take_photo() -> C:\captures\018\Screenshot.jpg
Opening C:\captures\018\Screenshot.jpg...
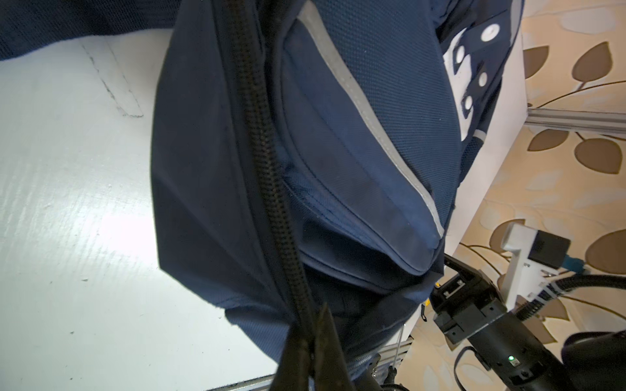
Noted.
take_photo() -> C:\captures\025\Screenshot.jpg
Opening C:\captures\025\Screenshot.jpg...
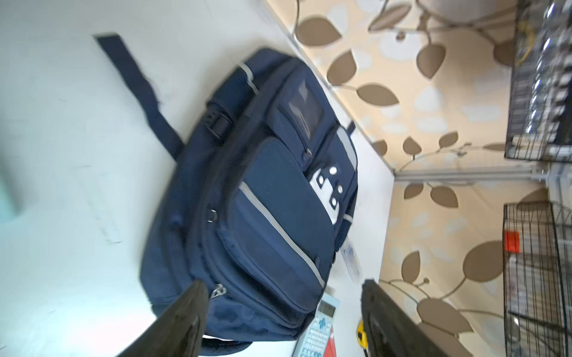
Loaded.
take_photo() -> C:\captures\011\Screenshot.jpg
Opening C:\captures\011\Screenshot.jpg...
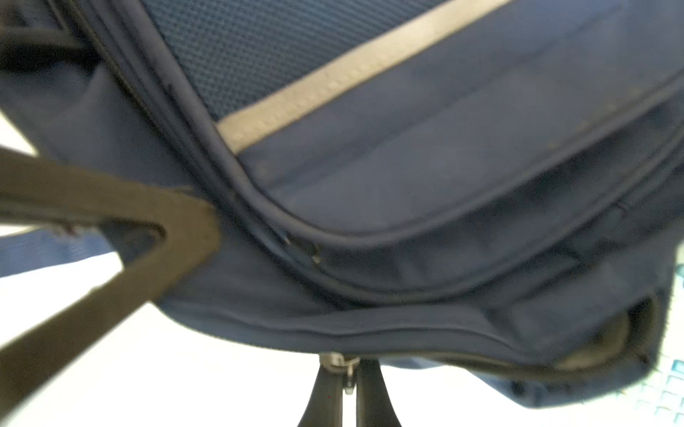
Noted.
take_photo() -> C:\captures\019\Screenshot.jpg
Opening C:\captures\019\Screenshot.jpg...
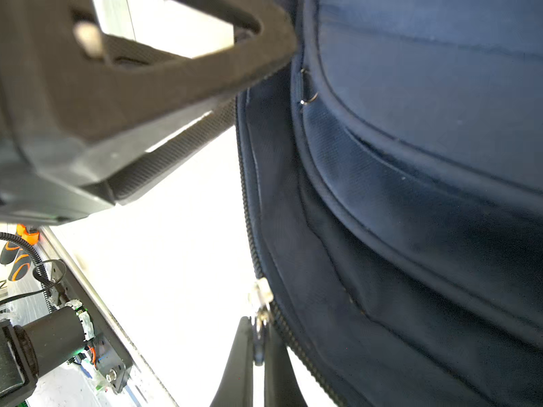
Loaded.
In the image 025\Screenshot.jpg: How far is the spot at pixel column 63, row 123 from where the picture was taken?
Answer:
8.3 inches
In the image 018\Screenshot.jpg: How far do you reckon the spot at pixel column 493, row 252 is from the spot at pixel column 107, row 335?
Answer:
32.6 inches
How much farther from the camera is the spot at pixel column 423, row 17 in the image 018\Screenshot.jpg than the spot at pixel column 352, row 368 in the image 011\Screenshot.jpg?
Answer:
2.0 inches
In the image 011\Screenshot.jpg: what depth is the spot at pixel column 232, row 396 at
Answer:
6.6 inches
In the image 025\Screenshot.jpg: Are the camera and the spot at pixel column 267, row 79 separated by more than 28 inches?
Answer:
No
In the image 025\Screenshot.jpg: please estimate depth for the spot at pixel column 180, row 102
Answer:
11.3 inches
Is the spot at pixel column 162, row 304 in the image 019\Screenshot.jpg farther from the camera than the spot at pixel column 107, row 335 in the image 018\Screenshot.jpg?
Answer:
Yes
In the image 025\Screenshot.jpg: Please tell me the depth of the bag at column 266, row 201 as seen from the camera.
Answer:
10.8 inches
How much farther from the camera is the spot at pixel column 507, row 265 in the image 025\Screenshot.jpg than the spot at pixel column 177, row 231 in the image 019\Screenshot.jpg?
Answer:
11.0 inches
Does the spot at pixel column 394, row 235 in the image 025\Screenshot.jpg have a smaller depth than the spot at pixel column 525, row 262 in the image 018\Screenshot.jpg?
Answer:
No
